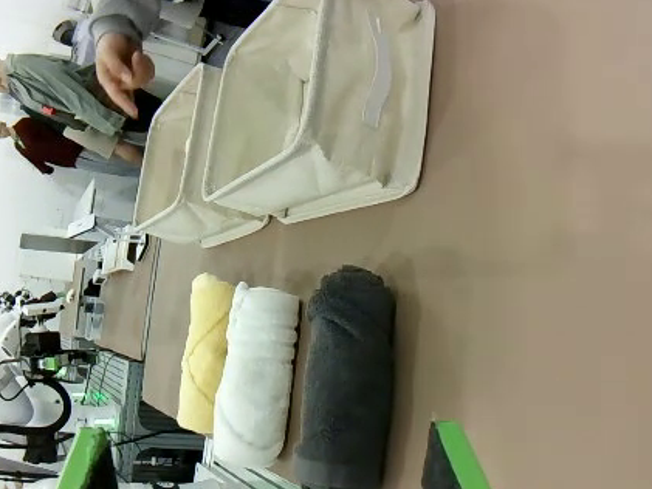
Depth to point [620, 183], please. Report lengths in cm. About 34.5cm.
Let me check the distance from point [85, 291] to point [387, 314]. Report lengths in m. About 3.088m.
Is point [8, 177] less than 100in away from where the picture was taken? No.
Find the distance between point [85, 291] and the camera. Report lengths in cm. About 318.6cm.
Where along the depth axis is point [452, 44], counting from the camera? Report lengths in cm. About 52.1cm.
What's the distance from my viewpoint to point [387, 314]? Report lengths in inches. About 19.7in.
